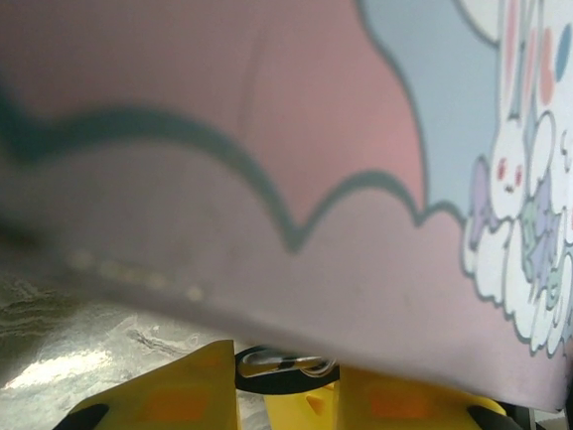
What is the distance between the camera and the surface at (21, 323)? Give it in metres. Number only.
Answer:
0.083
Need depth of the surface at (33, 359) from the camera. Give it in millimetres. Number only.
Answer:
87
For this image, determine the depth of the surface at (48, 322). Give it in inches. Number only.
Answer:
3.5
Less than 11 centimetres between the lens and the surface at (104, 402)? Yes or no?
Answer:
yes
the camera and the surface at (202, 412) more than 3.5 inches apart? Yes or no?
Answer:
no
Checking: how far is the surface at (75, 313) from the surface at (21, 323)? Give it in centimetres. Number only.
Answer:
1.2
